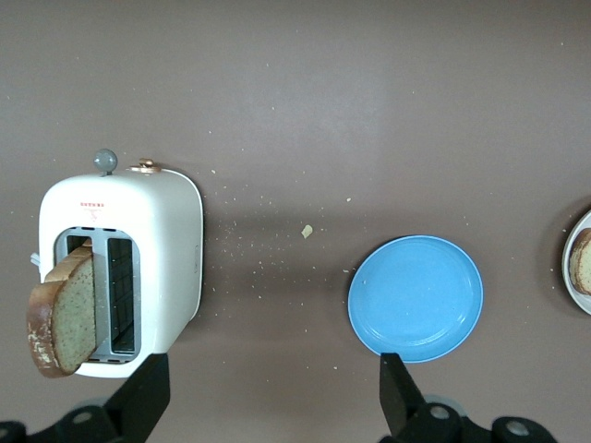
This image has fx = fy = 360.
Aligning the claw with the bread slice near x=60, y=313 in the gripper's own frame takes 200 millimeters left and 28 millimeters down.
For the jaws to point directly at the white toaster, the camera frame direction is up.
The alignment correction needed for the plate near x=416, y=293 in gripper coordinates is 185 millimeters right and 71 millimeters down.
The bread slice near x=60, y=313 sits 250 millimeters from the gripper's fingertips.
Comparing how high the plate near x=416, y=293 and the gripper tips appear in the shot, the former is higher.
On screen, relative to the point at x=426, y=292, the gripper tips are lower.
